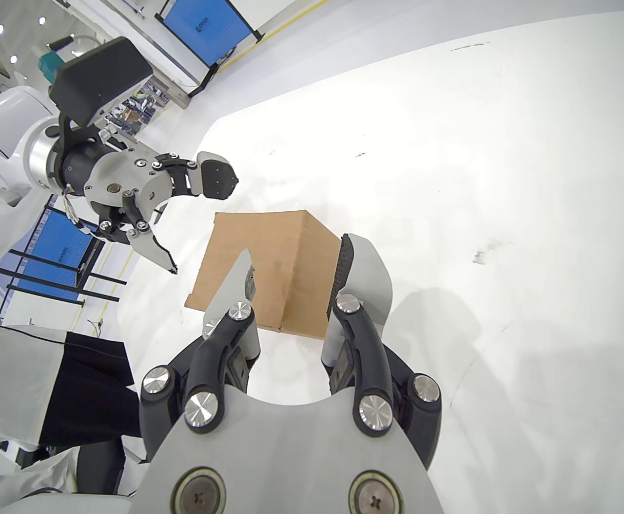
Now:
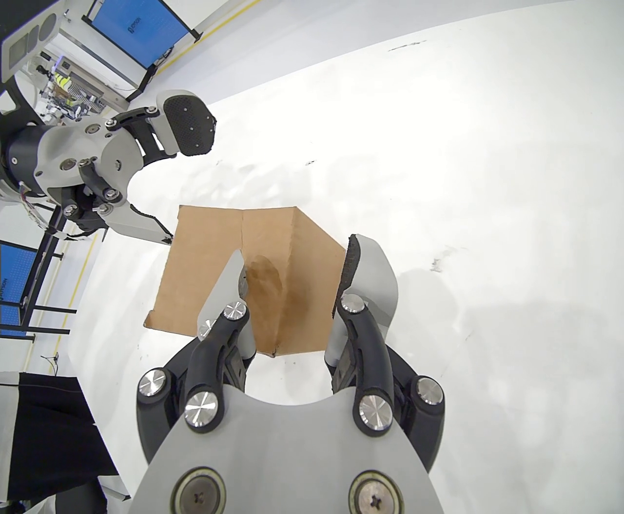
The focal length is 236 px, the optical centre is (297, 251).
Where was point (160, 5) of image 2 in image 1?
[227, 6]
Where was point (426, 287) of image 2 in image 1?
[465, 278]
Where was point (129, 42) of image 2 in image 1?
[196, 41]
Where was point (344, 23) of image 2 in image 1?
[404, 27]
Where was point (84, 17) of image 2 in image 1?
[156, 15]
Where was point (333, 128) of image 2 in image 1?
[386, 123]
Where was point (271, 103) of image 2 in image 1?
[327, 99]
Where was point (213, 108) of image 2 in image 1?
[271, 102]
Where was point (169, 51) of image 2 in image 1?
[231, 51]
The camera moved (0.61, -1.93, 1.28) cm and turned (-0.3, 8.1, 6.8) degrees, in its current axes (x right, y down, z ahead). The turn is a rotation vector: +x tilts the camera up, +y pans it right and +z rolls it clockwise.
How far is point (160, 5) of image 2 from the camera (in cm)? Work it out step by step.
Same point in image 1: (227, 6)
Lens distortion: too large to triangulate
Estimated depth ≈ 241.9 cm
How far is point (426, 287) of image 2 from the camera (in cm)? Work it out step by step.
Same point in image 1: (465, 278)
Lens distortion: too large to triangulate
Estimated depth ≈ 15.2 cm
